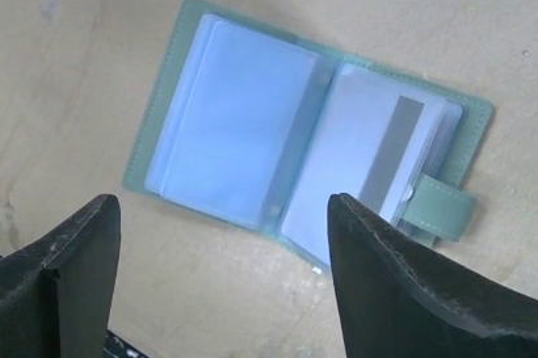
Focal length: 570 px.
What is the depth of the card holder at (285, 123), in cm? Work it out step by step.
Real size ~ 15.7 cm
Edge pixels: (153, 93), (473, 208)
Size in pixels = sqrt((473 - 153)**2 + (208 - 93)**2) = 340 px
Depth = focal length * real size / size in pixels = 570 * 15.7 / 340 = 26.3 cm
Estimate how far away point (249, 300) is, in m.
0.308
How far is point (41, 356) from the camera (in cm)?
8.7
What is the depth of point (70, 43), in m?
0.380
